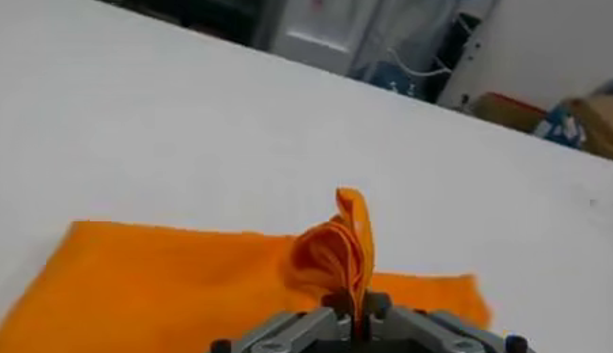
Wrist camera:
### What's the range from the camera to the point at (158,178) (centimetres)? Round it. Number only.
36

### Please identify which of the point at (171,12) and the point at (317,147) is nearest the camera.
point at (317,147)

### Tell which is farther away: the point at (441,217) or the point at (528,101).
point at (528,101)

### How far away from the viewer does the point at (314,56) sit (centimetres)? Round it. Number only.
161

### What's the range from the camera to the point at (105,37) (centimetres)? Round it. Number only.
49

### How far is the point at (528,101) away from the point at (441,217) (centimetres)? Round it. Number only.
205

